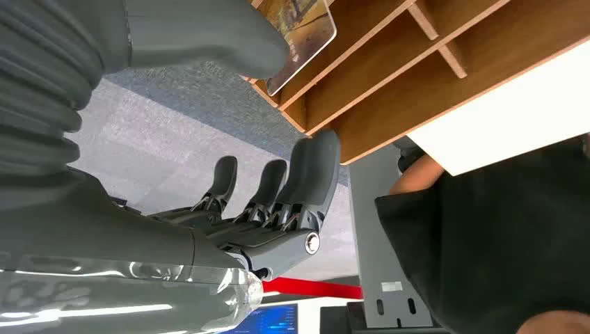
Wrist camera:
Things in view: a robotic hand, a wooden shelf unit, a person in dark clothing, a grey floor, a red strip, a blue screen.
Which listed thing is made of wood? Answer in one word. Shelf
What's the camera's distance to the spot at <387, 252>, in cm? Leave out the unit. 94.4
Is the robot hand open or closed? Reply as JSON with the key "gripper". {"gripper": "open"}
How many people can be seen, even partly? Just one
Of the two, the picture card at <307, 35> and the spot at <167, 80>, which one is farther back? spot at <167, 80>
